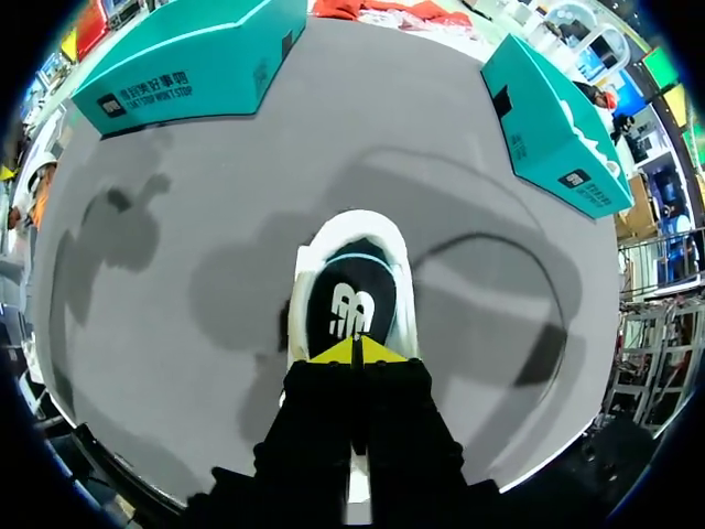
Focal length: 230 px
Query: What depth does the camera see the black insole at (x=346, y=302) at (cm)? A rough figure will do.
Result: roughly 15 centimetres
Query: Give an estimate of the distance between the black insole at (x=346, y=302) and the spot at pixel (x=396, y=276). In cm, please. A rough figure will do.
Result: roughly 4 centimetres
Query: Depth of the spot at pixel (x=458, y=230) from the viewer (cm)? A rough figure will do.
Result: roughly 26 centimetres
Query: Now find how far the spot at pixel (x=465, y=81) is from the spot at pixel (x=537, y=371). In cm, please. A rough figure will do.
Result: roughly 55 centimetres
